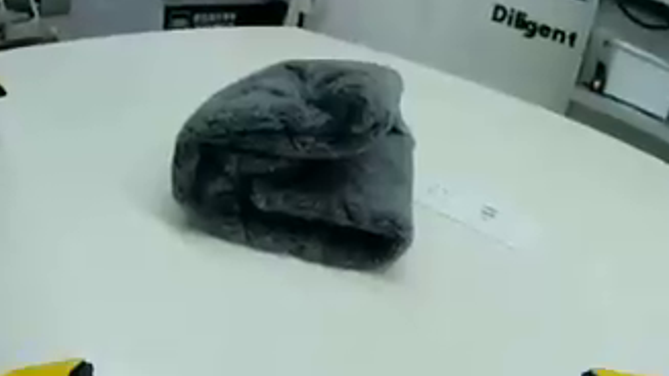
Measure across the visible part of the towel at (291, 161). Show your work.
Actual span ≈ 12.1 cm
Edge pixels: (290, 255), (294, 61)
Span in pixels = √((294 − 290)² + (255 − 61)²) = 194 px
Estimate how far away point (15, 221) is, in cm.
21.0
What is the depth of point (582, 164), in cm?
52.1
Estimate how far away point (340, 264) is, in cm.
24.1
